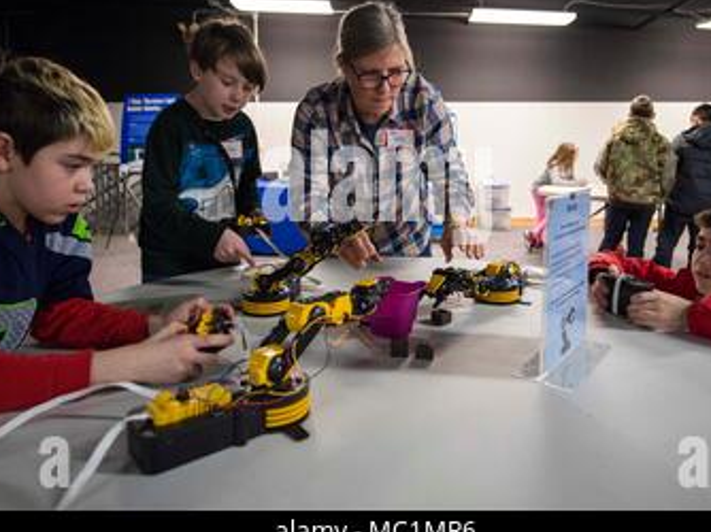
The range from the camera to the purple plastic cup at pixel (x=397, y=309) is 1.162 m.
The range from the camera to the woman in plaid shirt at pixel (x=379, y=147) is 1.810 m.
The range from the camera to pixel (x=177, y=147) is 1.688 m.
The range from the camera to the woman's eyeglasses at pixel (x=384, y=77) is 1.633 m.
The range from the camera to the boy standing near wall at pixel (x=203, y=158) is 1.750 m.
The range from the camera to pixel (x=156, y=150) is 1.680 m.
